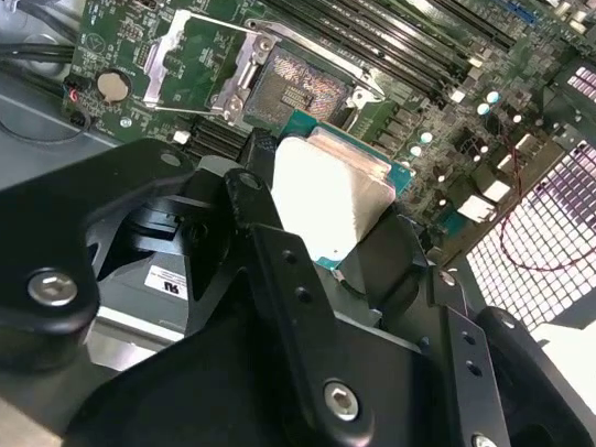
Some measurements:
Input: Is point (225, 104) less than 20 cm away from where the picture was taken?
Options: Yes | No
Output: No
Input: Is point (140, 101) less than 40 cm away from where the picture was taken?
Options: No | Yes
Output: Yes
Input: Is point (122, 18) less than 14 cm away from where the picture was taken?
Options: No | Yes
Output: No
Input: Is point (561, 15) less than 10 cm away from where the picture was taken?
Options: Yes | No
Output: No
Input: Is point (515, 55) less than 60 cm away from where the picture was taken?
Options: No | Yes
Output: Yes
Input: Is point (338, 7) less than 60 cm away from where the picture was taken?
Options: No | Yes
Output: Yes
